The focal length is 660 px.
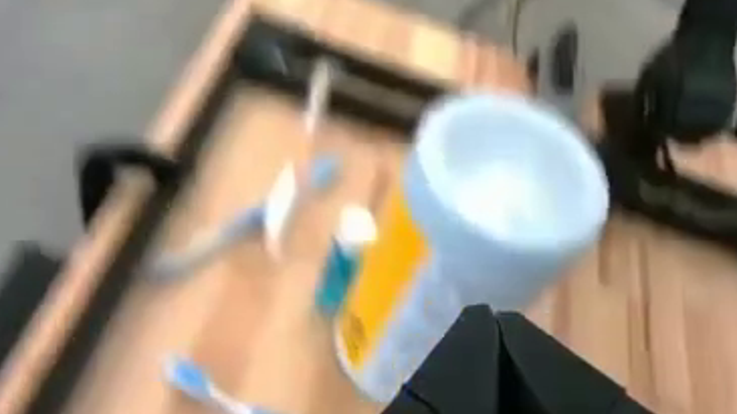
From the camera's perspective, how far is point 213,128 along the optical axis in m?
0.568

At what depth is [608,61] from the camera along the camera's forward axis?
2.217 meters

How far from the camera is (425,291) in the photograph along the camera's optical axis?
0.346 meters

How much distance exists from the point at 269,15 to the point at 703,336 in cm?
51.6

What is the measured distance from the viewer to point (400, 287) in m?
0.363

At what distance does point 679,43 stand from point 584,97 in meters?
0.176

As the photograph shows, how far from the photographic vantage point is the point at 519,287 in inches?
12.66

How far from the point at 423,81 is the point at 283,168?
0.572 ft

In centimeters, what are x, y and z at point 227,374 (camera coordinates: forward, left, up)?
(44.7, 9.4, -11.3)

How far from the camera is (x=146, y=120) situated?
5.412ft

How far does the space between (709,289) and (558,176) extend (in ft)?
1.209

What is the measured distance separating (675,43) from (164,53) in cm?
152.0

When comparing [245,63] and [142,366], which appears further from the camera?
[245,63]

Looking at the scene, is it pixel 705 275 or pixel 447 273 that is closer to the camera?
pixel 447 273

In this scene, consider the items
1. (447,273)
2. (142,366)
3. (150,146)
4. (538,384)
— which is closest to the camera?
(538,384)

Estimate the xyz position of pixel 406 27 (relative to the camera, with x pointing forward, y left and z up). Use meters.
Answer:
(0.719, -0.043, 0.196)

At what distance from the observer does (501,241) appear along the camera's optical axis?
30.0cm

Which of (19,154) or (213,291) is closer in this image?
(213,291)

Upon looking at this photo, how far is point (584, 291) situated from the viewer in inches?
22.13

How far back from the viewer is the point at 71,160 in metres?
1.535

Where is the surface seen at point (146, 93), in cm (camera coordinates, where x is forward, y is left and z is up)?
(169.6, 54.8, 28.1)

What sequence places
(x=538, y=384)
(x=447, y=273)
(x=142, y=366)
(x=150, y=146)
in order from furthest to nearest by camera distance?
(x=150, y=146), (x=142, y=366), (x=447, y=273), (x=538, y=384)

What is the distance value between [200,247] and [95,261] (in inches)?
2.75
